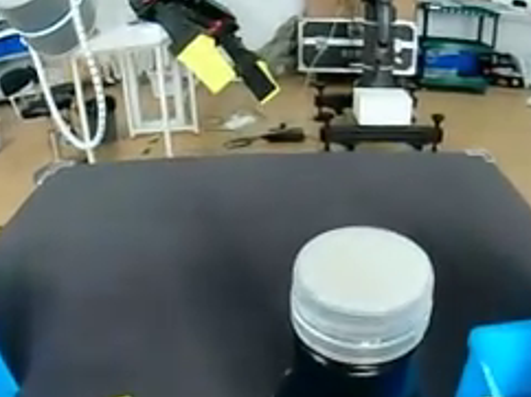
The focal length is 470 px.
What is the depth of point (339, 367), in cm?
12.5
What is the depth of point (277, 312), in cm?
39.8
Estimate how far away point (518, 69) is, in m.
3.88
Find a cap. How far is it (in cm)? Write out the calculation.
Position in the image: (360, 286)
Edge pixels: (293, 289), (431, 302)
Size in the image = sqrt((431 - 293)^2 + (302 - 289)^2) = 139 px
Real size ≈ 3.7 cm
Distance = focal length * real size / size in the image = 470 * 3.7 / 139 = 12.5 cm
